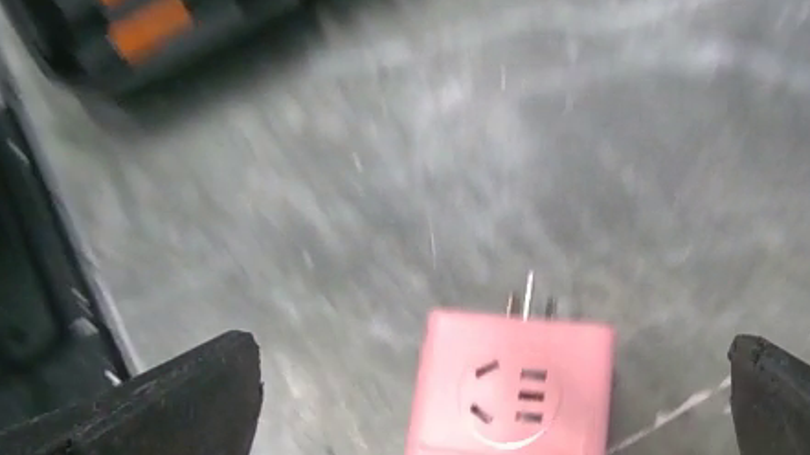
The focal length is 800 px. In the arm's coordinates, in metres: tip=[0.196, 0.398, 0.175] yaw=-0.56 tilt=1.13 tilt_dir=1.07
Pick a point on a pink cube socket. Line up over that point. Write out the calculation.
Pink cube socket: at (515, 382)
Where the gripper would land: (545, 392)
Offset right in the image: about -0.009 m
Offset up in the image: about 0.003 m
Image right, in the arm's axes = (cos(yaw), sin(yaw)) = (cos(-0.56), sin(-0.56)) = (0.847, -0.531)
Image up, in the arm's axes = (-sin(yaw), cos(yaw)) = (0.531, 0.847)
Move = offset right * image right + offset up * image up = -0.009 * (0.847, -0.531) + 0.003 * (0.531, 0.847) = (-0.006, 0.007) m
Goal = tip + move = (0.196, 0.398) + (-0.006, 0.007) = (0.190, 0.405) m
Distance to move = sqrt((-0.006)^2 + 0.007^2) = 0.009 m
Lined up before the move (within 0.02 m)? 0.009 < 0.02, so yes
